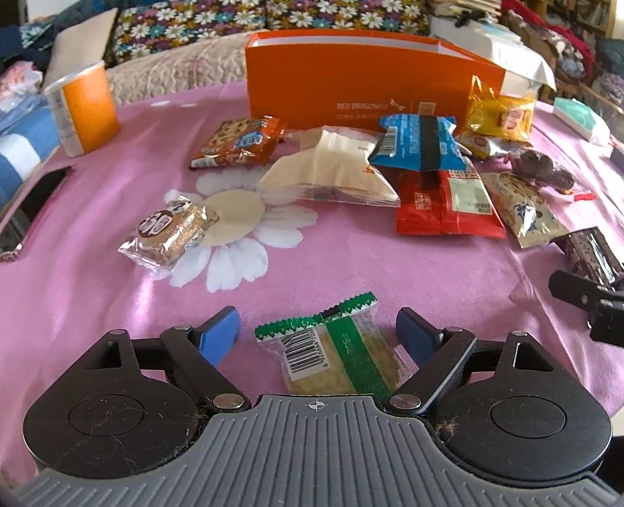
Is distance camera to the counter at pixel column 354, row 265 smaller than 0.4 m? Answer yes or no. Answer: Yes
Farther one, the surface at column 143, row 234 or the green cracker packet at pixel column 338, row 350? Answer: The surface at column 143, row 234
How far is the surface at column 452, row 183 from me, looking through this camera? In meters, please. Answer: 0.204 m
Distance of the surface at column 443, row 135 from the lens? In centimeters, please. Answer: 20.3 cm
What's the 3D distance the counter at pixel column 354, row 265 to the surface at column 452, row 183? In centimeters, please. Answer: 10.0 cm
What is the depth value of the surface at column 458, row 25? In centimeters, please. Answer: 85.3 cm
